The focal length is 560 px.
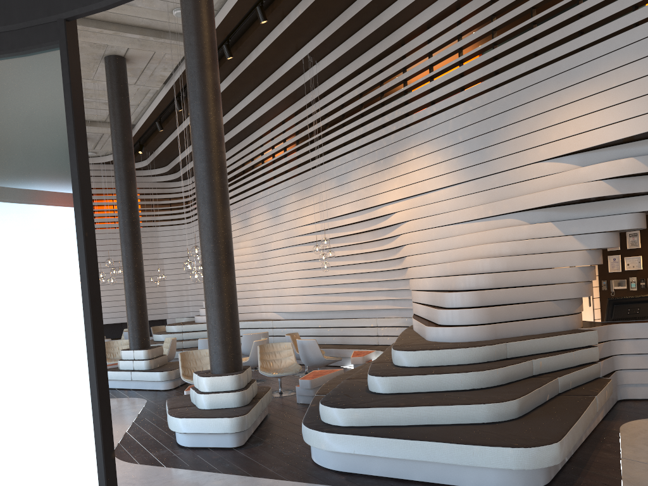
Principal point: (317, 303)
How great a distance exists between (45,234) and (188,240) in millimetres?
16752

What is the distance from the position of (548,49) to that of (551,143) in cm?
111

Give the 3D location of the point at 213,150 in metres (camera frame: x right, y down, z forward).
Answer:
(-1.17, -1.71, 6.26)

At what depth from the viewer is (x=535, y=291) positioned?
6.22 metres

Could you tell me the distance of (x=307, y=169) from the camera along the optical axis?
37.0 ft

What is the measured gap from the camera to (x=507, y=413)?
4.65 meters

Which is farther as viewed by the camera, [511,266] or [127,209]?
[127,209]

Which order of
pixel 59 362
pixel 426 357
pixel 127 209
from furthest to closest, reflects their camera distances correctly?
pixel 127 209 > pixel 426 357 > pixel 59 362

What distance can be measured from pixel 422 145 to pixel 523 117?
1807 millimetres

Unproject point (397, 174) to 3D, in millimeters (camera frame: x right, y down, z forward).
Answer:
(1255, -2035, 8798)

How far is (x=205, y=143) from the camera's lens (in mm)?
6239

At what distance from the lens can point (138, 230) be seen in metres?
10.2

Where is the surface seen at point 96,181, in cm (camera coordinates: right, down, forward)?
(-697, -385, 1759)

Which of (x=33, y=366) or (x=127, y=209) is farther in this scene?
(x=127, y=209)

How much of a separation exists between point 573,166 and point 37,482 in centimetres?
624

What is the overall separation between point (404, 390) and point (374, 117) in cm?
560

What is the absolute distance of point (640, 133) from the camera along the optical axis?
5526 mm

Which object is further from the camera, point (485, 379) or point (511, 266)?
point (511, 266)

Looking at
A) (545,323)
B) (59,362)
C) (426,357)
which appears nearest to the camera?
(59,362)

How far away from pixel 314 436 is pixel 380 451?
2.12ft

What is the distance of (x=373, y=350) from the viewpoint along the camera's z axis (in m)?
10.3

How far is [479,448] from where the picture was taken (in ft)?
13.5

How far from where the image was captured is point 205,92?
6226 millimetres
